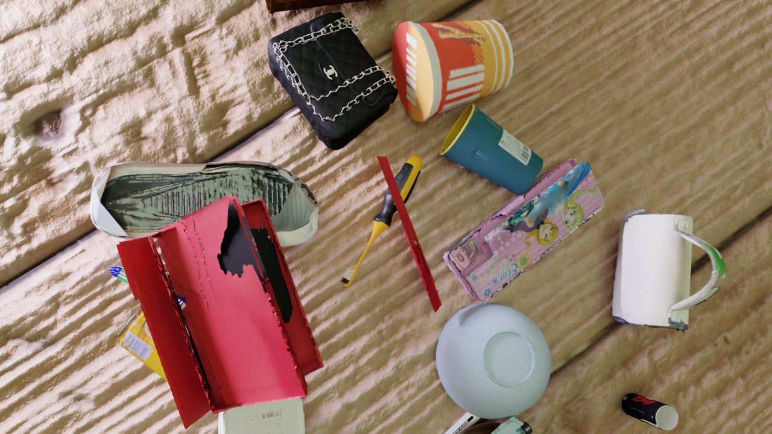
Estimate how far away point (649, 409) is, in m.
0.708
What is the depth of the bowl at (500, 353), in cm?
69.6
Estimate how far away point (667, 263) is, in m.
0.657
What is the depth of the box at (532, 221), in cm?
73.6
